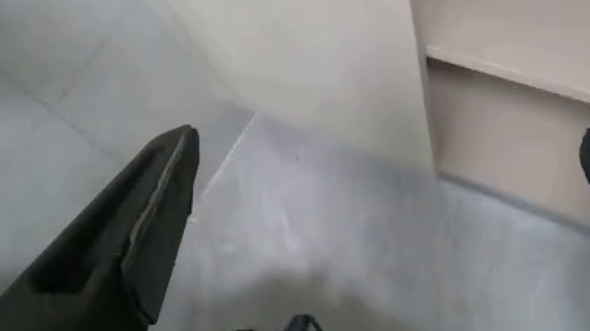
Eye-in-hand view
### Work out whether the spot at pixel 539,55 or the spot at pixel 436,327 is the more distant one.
I'd go with the spot at pixel 436,327.

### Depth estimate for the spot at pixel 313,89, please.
Depth: 64.4 cm.

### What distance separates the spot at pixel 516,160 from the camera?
Roughly 73.7 cm from the viewpoint.

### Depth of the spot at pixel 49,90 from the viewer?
Approximately 67.5 cm.

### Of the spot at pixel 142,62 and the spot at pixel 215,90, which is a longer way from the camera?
The spot at pixel 215,90 is further away.

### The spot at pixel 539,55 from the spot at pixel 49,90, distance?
Roughly 58.8 cm.

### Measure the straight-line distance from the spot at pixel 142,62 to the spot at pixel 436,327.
Best guess: 60.5 cm.

